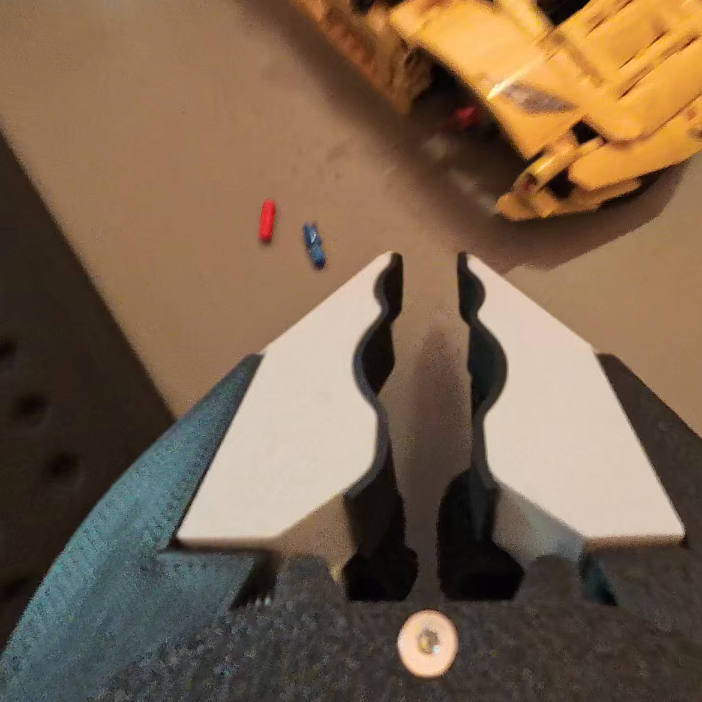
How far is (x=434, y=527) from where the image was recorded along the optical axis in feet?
0.510

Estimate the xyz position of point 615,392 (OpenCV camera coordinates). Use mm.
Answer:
(47, 7, 80)

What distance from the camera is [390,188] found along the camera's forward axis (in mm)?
186

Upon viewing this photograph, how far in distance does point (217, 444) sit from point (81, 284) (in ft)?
0.442

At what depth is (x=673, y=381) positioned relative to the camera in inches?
5.94

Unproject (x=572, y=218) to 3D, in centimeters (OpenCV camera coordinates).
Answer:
(8.6, -5.1, 17.0)

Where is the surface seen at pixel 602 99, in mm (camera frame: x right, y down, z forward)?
(81, -81, 138)

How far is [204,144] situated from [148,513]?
0.561 ft

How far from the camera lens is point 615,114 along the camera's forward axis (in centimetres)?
13.7

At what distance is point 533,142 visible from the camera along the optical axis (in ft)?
0.440

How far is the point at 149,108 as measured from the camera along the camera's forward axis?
21.3 cm

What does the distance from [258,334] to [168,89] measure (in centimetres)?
11.9

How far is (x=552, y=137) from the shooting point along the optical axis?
134 millimetres

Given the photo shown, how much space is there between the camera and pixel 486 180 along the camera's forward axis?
0.180 m

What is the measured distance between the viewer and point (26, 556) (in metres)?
0.155
